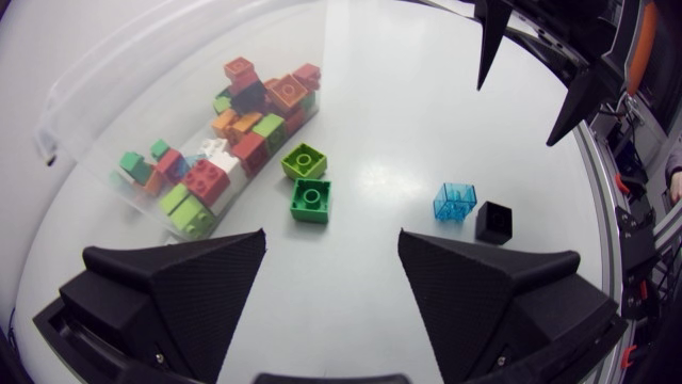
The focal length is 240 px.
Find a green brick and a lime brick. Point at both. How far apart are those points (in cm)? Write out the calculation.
Green brick: at (310, 200), depth: about 21.6 cm
Lime brick: at (304, 161), depth: about 23.8 cm
Difference in the image plane: about 3.6 cm
Depth difference = 23.8 - 21.6 = 2.2 cm
Total distance = sqrt(difference in the image plane^2 + depth difference^2) = sqrt(3.6^2 + 2.2^2) = 4.2 cm
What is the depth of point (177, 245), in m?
0.06
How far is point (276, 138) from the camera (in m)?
0.25
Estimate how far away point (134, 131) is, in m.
0.10
